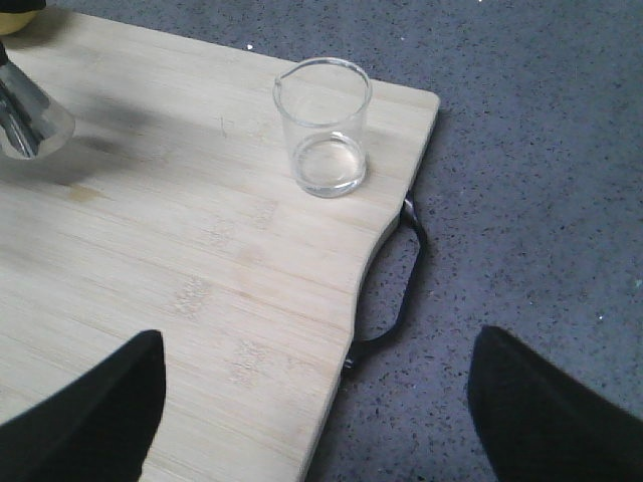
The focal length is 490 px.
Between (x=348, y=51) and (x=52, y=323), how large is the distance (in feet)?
0.900

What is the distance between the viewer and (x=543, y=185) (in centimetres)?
30.1

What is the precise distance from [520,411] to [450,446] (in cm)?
14.8

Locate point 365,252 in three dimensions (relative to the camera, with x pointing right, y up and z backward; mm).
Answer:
(21, -12, -259)

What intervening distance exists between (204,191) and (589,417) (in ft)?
0.800

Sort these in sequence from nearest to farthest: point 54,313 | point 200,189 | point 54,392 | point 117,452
1. point 117,452
2. point 54,392
3. point 54,313
4. point 200,189

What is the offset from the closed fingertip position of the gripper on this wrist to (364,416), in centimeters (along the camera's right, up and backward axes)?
(1.7, -5.5, -11.3)

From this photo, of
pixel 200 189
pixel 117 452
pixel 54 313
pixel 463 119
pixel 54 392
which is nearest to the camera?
pixel 117 452

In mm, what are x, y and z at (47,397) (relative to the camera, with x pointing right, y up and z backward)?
(-126, -76, -225)

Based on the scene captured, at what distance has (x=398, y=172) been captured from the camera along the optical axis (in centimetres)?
28.8

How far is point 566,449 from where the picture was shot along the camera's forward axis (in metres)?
0.075

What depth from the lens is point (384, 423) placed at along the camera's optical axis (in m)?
0.229

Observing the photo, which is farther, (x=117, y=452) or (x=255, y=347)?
(x=255, y=347)

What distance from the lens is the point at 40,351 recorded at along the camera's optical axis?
23.7 centimetres

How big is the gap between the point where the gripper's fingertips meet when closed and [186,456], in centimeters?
12.5

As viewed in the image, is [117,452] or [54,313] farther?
[54,313]

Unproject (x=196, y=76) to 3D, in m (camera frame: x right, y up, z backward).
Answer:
(-0.090, 0.107, -0.343)

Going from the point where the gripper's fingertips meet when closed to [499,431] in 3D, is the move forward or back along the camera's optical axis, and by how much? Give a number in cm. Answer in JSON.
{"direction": "back", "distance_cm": 1.8}

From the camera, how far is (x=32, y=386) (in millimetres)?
228

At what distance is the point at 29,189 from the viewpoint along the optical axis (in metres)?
0.292

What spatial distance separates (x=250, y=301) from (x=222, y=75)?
17.6 cm

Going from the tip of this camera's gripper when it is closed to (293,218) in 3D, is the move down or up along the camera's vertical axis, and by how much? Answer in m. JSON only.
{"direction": "up", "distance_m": 0.039}

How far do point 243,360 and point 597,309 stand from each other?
18.1 cm

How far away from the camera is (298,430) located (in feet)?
0.693

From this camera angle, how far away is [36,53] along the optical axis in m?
0.363

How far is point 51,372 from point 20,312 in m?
0.039

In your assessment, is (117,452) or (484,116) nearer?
(117,452)
